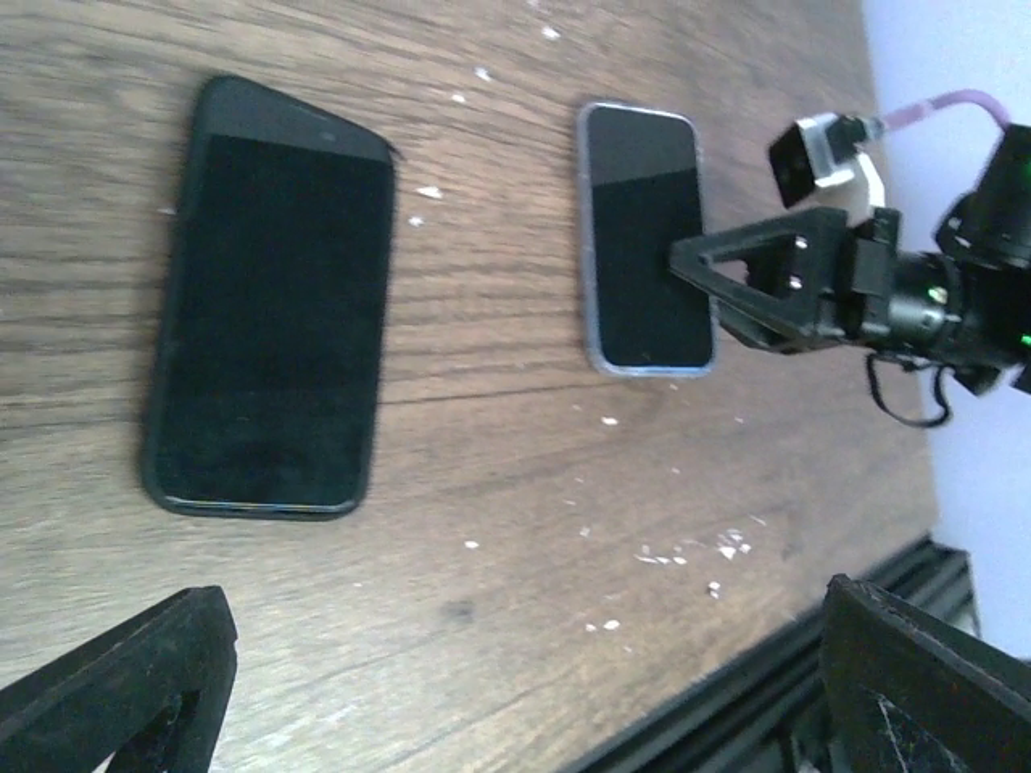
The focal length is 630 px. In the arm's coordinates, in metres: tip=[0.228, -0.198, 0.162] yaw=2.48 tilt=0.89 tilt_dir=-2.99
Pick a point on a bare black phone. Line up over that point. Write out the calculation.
Bare black phone: pixel (260, 427)
Where the gripper would land: (231, 556)
Error right in the picture ≈ 0.002 m
Error up in the picture ≈ 0.042 m
Picture right, in the arm's axes = (cos(yaw), sin(yaw)) = (cos(2.48), sin(2.48)) = (-0.789, 0.614)
Picture up, in the arm's axes = (-sin(yaw), cos(yaw)) = (-0.614, -0.789)
Move = error right · picture right + error up · picture up = 0.002 · (-0.789, 0.614) + 0.042 · (-0.614, -0.789) = (-0.027, -0.032) m
Goal = tip + move = (0.228, -0.198) + (-0.027, -0.032) = (0.201, -0.230) m
Length of the move = √((-0.027)² + (-0.032)²) = 0.042 m
Lined up before moving (within 0.02 m)? 0.042 ≥ 0.02, so no
